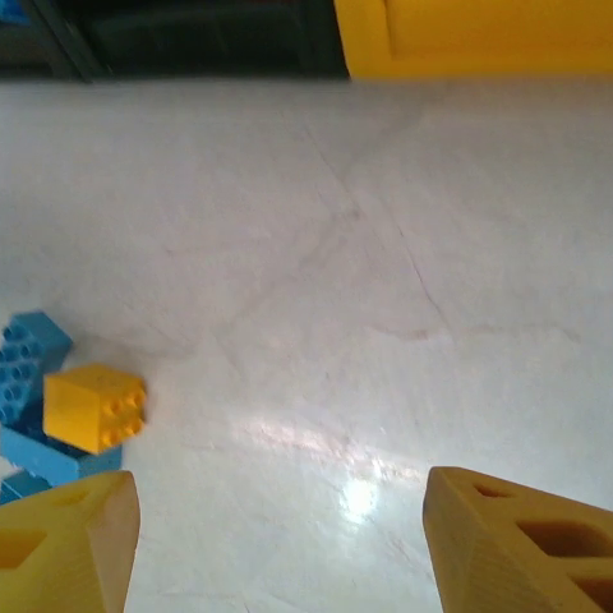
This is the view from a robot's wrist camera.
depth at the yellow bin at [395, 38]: 0.150 meters
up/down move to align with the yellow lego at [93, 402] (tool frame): 0.075 meters down
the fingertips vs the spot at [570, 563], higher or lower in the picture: Higher
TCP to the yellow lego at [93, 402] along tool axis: 0.128 meters
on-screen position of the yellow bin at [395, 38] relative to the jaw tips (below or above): Above
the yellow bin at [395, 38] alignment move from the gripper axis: 0.035 meters right; 0.079 meters up
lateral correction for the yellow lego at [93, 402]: 0.088 meters left
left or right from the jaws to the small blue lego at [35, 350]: Left
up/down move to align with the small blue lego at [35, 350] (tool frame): 0.069 meters down
